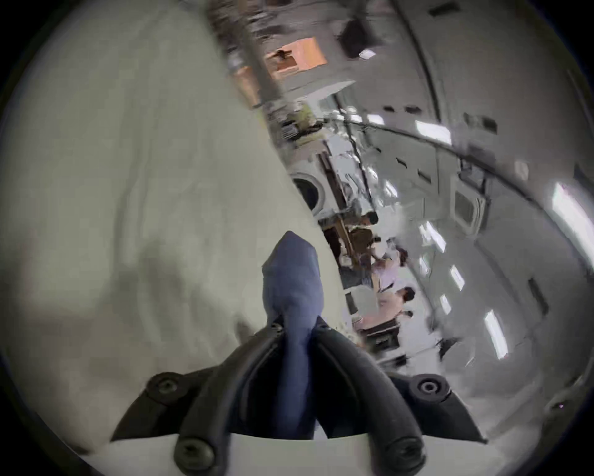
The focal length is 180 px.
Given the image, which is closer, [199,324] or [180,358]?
[180,358]

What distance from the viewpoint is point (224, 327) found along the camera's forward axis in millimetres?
210

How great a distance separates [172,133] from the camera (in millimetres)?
201

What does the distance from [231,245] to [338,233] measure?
143.8 centimetres

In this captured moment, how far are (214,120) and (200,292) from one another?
0.413 m

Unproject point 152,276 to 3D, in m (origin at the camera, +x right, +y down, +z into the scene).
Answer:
(-0.149, 0.038, 0.138)

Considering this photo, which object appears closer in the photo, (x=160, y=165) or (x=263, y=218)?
(x=160, y=165)

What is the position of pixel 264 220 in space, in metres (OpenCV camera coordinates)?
(-0.093, -0.051, 0.500)

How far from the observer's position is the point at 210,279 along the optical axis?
222 mm

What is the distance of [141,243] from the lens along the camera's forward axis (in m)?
0.136

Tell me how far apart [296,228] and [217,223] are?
57.1cm

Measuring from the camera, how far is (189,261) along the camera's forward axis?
7.75 inches

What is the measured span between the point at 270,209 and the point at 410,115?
7.625m

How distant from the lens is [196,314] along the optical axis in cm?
17.6

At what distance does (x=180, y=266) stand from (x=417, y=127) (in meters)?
4.813

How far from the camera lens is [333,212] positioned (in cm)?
155.6

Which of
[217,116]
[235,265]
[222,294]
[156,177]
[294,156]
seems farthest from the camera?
[294,156]

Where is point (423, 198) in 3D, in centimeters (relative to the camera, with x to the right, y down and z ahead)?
(520.3, -163.7, 592.6)

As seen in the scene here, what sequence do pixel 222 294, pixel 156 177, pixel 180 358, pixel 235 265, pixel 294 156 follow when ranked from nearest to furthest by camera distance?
pixel 180 358, pixel 156 177, pixel 222 294, pixel 235 265, pixel 294 156

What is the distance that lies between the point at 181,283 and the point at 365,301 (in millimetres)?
1640

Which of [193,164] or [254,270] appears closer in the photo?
[193,164]

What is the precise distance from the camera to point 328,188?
1.399m

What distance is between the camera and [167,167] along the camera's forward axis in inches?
7.41
